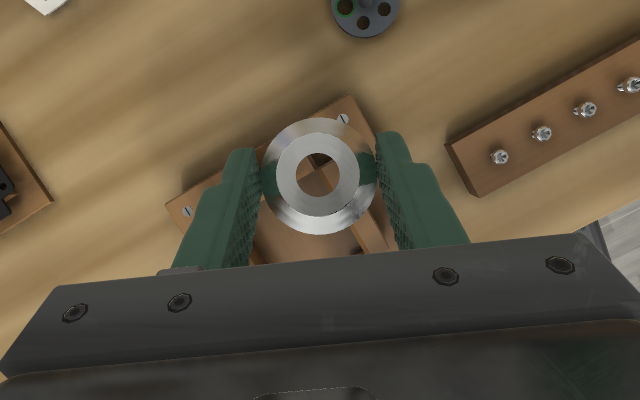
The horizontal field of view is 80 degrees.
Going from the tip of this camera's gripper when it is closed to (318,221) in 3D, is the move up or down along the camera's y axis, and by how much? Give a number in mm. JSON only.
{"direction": "down", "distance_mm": 26}

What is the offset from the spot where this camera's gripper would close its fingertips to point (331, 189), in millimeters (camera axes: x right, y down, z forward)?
(8, 11, 53)

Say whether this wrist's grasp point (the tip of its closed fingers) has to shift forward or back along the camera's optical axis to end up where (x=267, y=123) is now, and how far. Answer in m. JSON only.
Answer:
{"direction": "forward", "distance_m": 0.103}

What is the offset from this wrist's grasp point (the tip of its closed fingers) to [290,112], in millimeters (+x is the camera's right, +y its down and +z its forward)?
(-19, -44, 101)

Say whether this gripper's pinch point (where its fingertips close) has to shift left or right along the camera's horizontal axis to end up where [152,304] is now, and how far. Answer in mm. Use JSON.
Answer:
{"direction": "left", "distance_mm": 31}

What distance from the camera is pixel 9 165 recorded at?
276mm

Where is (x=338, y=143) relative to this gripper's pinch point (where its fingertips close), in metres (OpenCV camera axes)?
(0.009, -0.006, -0.009)

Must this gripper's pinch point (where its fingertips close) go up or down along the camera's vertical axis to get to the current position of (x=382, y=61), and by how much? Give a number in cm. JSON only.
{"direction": "up", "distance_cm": 7.6}

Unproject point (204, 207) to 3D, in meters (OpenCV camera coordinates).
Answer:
(-0.037, 0.002, 0.123)

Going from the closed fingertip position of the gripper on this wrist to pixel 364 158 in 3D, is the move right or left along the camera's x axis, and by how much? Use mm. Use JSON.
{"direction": "right", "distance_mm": 20}

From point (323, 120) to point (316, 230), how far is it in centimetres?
4.7

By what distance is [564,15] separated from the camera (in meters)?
0.245

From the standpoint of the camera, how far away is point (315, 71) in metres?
0.259

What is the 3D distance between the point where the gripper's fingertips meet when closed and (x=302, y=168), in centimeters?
5.2

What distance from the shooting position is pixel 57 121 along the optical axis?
27.4 centimetres

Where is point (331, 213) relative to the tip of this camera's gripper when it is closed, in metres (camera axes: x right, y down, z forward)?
(0.006, 0.022, -0.009)

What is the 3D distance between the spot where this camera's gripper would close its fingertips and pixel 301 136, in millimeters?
14

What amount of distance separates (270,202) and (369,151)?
0.047 meters

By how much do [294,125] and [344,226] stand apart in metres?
0.048

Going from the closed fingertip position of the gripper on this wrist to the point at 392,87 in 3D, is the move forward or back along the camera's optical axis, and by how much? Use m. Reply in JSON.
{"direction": "forward", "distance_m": 0.095}
